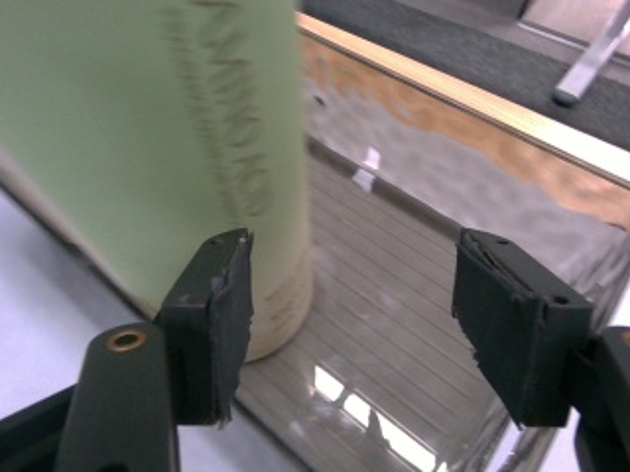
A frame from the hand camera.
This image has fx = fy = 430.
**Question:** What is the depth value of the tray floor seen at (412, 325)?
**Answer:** Somewhere near 21.2 cm.

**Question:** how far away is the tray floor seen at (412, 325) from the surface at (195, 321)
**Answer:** 16.0 cm

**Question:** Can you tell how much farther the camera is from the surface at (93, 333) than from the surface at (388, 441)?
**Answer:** My estimate is 3.1 cm.

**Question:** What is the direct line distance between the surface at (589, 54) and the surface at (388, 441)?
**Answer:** The distance is about 144.2 cm.

